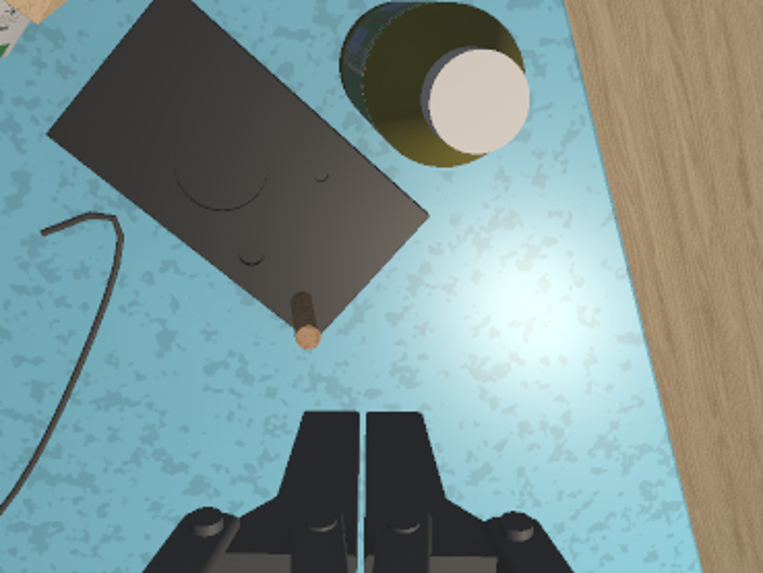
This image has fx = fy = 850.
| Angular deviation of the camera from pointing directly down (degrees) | 20 |
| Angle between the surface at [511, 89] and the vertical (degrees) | 90 |
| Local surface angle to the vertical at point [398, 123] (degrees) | 27 |
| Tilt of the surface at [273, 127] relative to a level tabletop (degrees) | 0 |
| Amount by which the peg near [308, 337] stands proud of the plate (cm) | 4.5 |
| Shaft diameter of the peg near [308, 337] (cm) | 1.1 |
